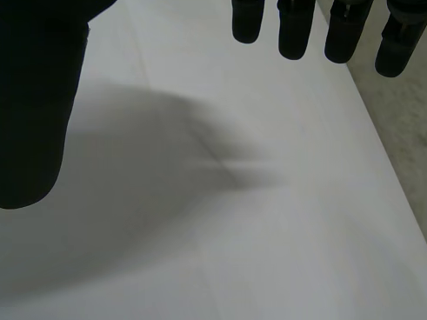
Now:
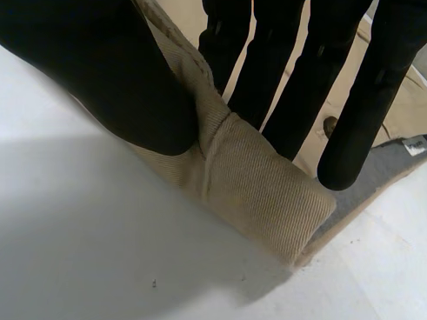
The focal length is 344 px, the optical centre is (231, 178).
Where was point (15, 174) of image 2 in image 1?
out of view
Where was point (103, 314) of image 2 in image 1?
out of view
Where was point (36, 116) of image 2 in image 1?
out of view
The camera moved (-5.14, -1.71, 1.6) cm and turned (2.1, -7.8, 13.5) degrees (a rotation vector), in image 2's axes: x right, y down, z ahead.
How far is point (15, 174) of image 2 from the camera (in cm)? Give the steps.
Same point in image 1: out of view, so can't triangulate
Depth ≈ 11.0 cm
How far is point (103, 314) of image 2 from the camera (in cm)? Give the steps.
Same point in image 1: out of view, so can't triangulate
Depth ≈ 10.0 cm
